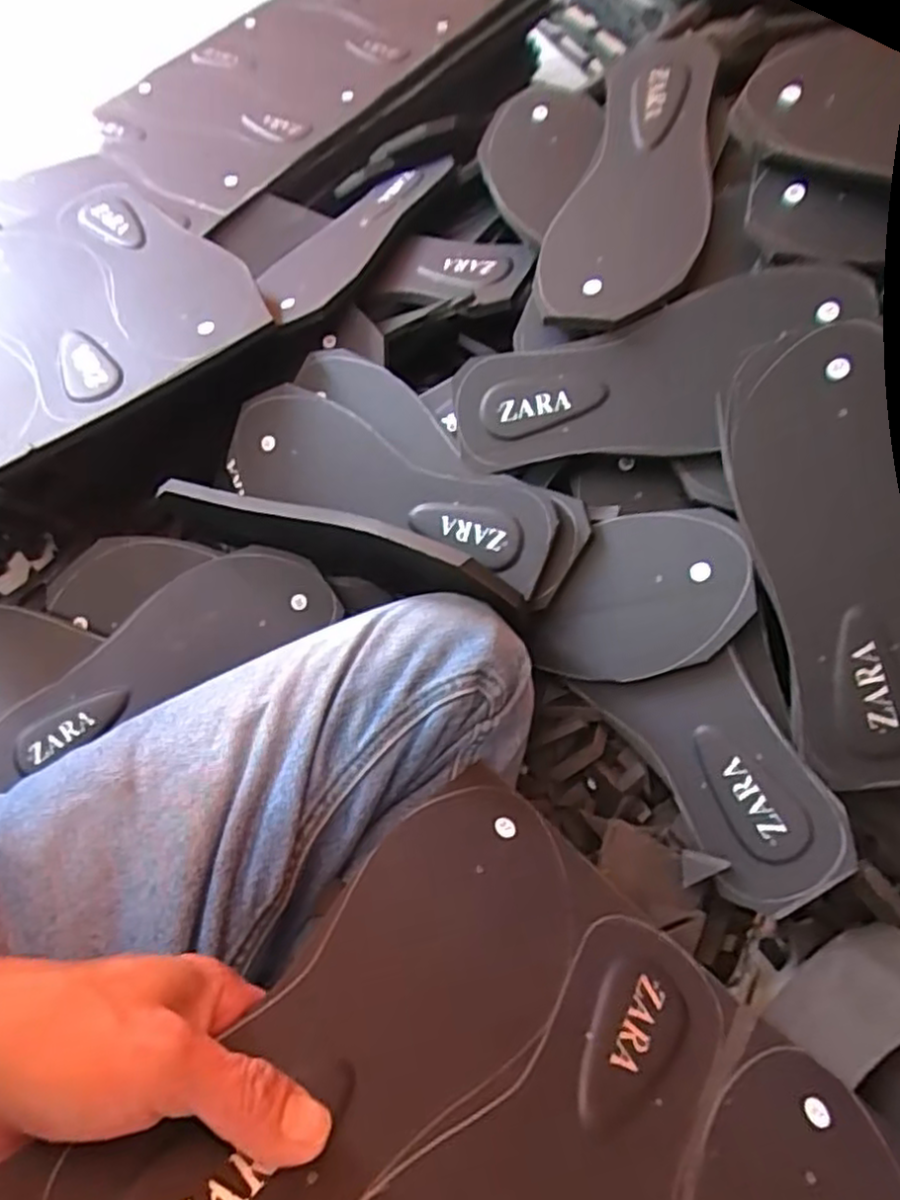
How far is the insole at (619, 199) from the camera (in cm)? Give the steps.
Opposite edges: (701, 34), (583, 329)
Real size ≈ 21.1 cm
Size in pixels = √((701 − 583)² + (329 − 34)²) = 318 px
Focal length ≈ 700 px
Distance = focal length × real size / size in pixels = 700 × 21.1 / 318 = 46.4 cm
